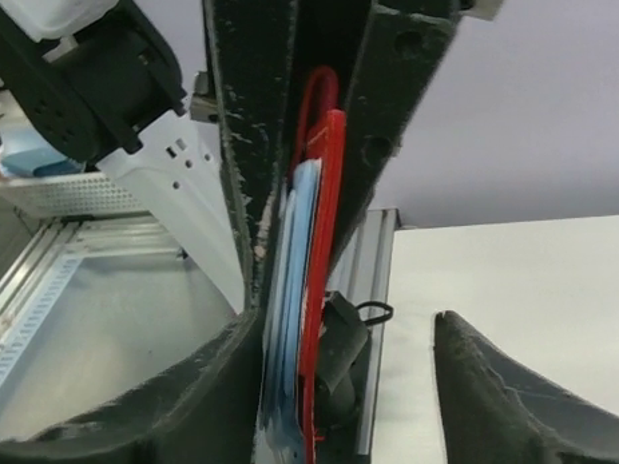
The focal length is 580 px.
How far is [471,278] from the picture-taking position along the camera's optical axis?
66.0 centimetres

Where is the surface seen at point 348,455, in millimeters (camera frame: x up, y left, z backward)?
(-208, -37, -527)

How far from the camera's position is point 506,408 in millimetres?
81

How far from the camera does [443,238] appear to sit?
72.5 cm

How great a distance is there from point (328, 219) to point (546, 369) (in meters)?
0.492

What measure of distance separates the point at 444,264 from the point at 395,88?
0.566m

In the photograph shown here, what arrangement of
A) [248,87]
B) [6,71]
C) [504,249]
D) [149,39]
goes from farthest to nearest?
[504,249] > [149,39] > [6,71] > [248,87]

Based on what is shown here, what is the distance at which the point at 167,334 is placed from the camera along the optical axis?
2.365 feet

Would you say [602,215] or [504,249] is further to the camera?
[602,215]

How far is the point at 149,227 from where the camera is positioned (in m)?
0.902

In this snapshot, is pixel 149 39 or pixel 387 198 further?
pixel 387 198

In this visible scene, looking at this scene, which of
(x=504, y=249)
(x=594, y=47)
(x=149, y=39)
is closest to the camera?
(x=149, y=39)

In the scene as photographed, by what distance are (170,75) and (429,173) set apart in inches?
16.47

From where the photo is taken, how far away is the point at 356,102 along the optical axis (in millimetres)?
152

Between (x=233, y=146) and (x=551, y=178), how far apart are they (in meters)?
0.641

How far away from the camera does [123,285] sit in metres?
0.814

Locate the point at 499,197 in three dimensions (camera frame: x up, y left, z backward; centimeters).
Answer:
(4.5, -25.1, -74.7)

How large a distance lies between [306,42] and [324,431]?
0.458 meters

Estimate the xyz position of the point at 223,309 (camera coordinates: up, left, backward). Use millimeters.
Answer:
(-97, 105, -727)

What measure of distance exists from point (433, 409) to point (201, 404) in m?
0.500

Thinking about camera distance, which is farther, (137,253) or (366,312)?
(137,253)

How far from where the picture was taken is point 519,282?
2.092 feet

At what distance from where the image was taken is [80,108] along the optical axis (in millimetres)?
374
